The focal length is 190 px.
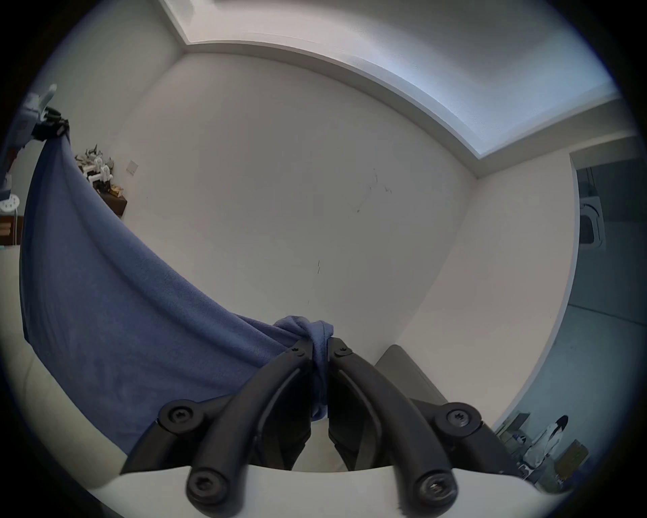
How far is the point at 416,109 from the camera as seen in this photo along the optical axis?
0.925 meters

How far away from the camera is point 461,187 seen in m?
1.096

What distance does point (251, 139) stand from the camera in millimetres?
1008

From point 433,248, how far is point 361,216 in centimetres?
52.4

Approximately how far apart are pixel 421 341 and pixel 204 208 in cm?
150.6

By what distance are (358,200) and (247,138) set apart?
2.680ft

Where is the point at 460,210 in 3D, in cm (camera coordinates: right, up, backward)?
(97.3, 34.7, -110.3)

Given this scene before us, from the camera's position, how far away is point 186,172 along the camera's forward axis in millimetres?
994

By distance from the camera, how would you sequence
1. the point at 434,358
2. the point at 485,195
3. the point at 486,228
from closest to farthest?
the point at 434,358 < the point at 486,228 < the point at 485,195

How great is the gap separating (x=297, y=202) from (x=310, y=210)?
86 mm

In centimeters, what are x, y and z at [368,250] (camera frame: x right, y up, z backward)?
(25.9, 4.9, -108.5)

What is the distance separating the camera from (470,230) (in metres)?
0.994

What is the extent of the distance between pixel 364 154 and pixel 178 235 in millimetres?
1307

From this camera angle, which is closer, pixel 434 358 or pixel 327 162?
pixel 434 358

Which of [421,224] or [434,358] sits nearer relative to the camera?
[434,358]

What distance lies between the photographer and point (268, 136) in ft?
3.322

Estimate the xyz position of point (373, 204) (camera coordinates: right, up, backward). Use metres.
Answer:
(0.296, 0.324, -1.072)

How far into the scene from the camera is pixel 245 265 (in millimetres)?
1054

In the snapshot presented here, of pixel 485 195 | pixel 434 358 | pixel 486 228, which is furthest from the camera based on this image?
pixel 485 195

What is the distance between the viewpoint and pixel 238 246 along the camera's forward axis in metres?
1.045

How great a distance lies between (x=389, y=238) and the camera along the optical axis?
1087 millimetres

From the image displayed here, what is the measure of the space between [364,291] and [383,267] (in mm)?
187
